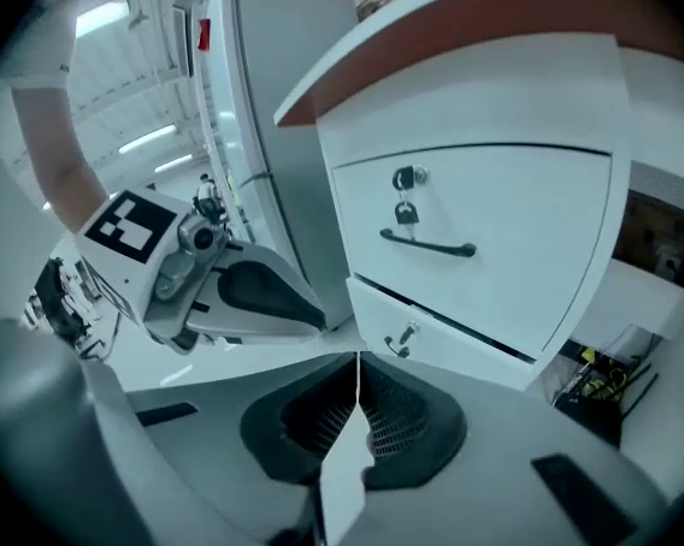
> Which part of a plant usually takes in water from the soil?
The roots
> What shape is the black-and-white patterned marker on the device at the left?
The marker is square.
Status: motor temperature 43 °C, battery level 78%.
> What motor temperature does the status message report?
The status message reports a motor temperature of 43 °C.
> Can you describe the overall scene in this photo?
A gripper is in front of a white cabinet with drawers, dark handles and keys, beneath a reddish-brown top. Another gripper-like device with a patterned marker is held up at the left, with an arm behind it. The background is a bright indoor space with ceiling lights and a person in the distance.
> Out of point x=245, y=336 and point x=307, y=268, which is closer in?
Point x=245, y=336.
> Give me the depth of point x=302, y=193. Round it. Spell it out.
Fifty-two centimetres.
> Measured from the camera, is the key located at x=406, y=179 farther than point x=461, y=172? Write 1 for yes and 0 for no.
1
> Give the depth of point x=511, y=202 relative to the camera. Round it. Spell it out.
Ten centimetres.
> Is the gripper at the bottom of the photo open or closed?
It looks closed or very nearly closed, with its two fingers meeting near the middle.
